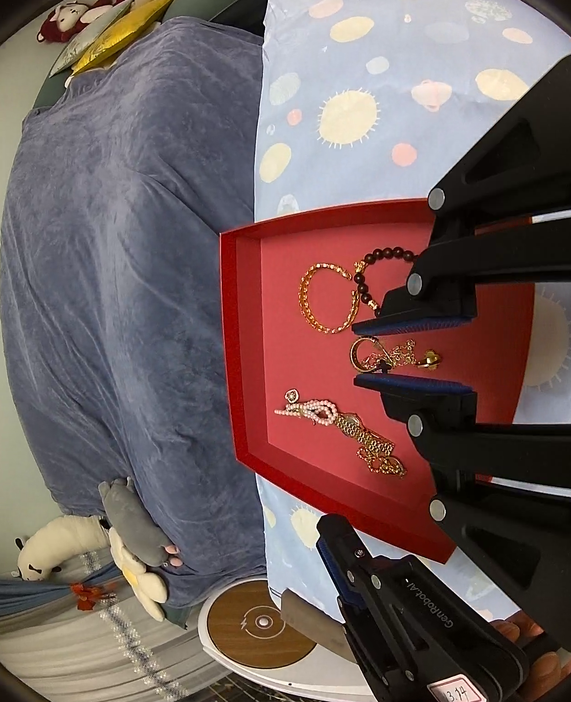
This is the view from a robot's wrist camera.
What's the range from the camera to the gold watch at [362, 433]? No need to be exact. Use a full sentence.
Seen from the camera, the gold watch at [362, 433] lies at a depth of 0.22 m.

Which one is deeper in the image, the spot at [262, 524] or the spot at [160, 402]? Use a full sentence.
Comparing the spot at [160, 402] with the spot at [262, 524], the object at greater depth is the spot at [262, 524].

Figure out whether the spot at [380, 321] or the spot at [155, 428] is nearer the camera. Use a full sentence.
Between the spot at [155, 428] and the spot at [380, 321], the lens is nearest to the spot at [380, 321].

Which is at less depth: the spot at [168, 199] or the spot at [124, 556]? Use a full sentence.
Of the spot at [168, 199] and the spot at [124, 556], the shallower in depth is the spot at [168, 199].

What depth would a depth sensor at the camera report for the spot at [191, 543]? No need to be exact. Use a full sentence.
Measured from the camera, the spot at [191, 543] is 0.79 m away.

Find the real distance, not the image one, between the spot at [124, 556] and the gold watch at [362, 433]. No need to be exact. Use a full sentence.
The estimated distance from the gold watch at [362, 433] to the spot at [124, 556] is 1.24 m.

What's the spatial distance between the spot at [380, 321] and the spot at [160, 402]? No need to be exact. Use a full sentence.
Going straight from the spot at [380, 321] to the spot at [160, 402] covers 0.68 m.

